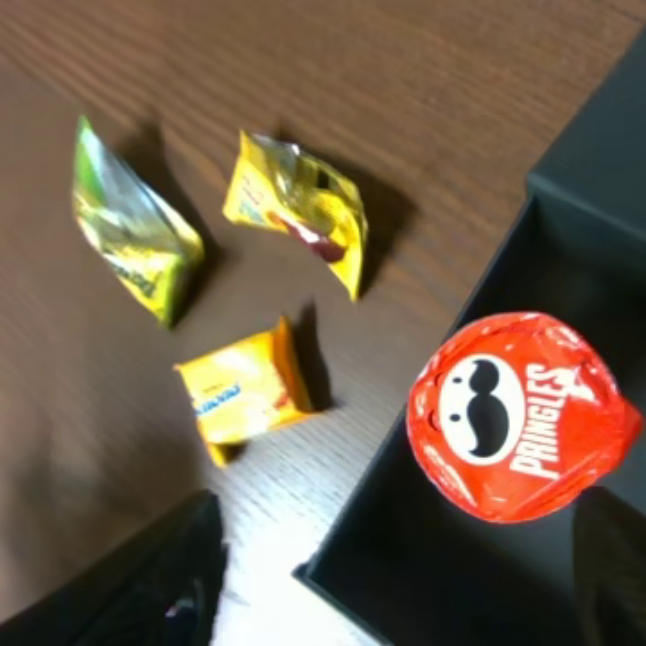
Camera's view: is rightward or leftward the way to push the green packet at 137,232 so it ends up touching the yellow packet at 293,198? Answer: rightward
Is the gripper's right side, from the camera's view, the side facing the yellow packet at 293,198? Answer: no
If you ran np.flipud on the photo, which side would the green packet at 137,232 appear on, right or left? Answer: left
